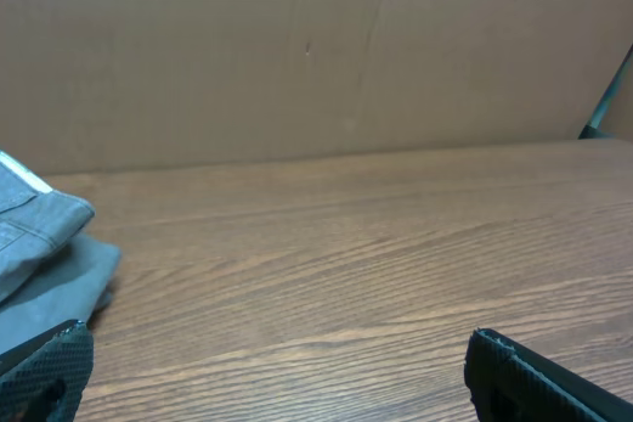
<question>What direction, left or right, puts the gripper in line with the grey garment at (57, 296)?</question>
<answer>Left.</answer>
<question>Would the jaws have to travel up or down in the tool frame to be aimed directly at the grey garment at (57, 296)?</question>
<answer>Down.</answer>
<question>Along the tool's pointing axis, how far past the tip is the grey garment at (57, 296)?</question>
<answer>15.6 cm.</answer>
